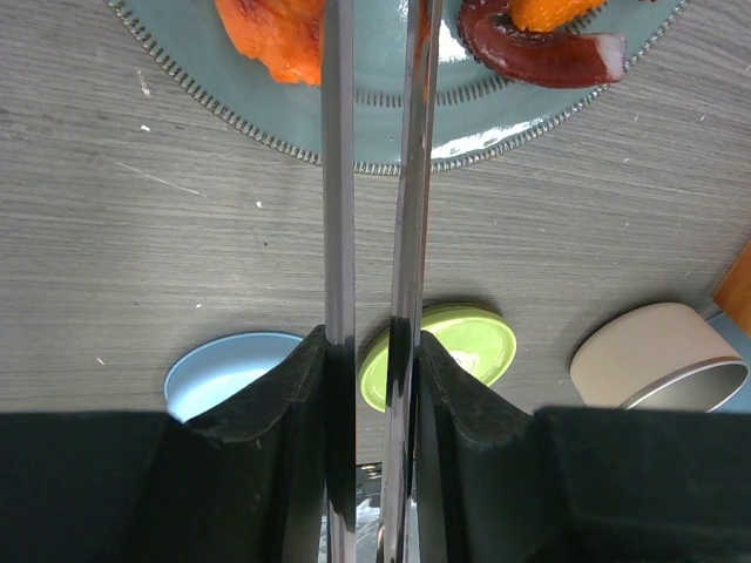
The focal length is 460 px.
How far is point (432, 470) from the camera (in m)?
0.083
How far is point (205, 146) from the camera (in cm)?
18.7
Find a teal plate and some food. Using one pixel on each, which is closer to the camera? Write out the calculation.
Teal plate: pixel (488, 114), depth ≈ 18.8 cm
Food: pixel (556, 59), depth ≈ 16.3 cm
Depths: 16.3 < 18.8
Closer: food
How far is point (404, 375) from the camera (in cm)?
12.0
